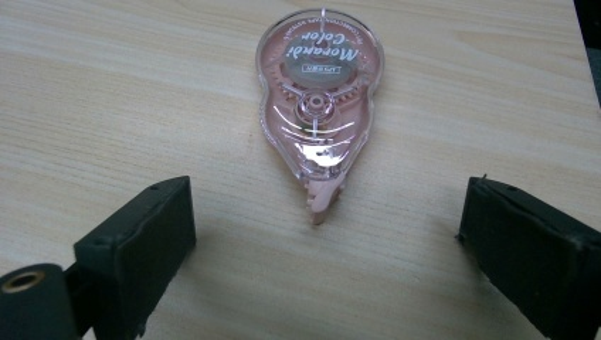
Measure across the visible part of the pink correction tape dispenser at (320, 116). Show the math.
Actual size ≈ 4.0 cm
Edge pixels: (260, 104), (369, 126)
Apparent size = √((369 − 260)² + (126 − 104)²) = 111 px
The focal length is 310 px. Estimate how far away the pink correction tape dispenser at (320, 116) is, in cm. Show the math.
Depth = focal length × actual size / apparent size = 310 × 4.0 / 111 = 11.2 cm
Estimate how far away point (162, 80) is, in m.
0.134
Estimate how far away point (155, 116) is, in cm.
12.5
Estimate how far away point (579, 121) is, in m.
0.123
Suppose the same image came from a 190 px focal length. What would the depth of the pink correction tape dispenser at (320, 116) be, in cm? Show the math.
Depth = focal length × actual size / apparent size = 190 × 4.0 / 111 = 6.8 cm
